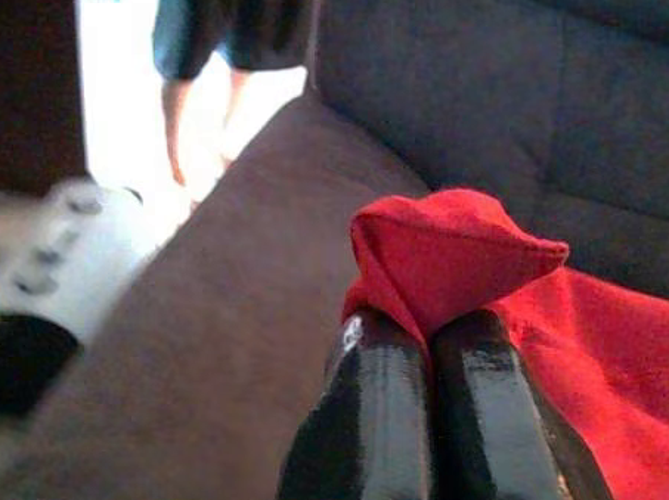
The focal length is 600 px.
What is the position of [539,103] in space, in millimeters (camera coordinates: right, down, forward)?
(232, -165, 674)

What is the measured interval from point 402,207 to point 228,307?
1.065 feet

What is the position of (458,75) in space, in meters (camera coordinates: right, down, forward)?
(0.138, -0.193, 0.671)

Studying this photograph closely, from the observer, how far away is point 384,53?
0.679 metres

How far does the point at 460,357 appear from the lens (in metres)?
0.074

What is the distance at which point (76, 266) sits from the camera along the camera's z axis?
0.858 metres

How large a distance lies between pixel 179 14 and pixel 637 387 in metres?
1.197

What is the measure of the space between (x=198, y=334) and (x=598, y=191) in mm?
528

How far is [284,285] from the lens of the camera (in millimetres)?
427

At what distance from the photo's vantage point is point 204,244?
1.507 ft

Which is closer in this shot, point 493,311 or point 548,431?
point 548,431

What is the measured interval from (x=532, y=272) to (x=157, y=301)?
0.351 m

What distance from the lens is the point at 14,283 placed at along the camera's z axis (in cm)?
82.6

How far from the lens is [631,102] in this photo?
0.675m

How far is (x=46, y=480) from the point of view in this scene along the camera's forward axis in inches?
11.75

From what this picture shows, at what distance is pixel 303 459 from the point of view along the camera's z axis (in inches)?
2.53

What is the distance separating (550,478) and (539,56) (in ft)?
2.260

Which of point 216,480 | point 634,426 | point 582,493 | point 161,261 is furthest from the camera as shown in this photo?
point 161,261

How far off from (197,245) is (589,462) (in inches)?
16.46

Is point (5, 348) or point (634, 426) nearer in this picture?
point (634, 426)

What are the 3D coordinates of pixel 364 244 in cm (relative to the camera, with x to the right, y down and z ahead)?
(0.4, -0.1, 8.5)

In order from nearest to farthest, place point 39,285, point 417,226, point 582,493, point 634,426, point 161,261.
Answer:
point 582,493 → point 417,226 → point 634,426 → point 161,261 → point 39,285
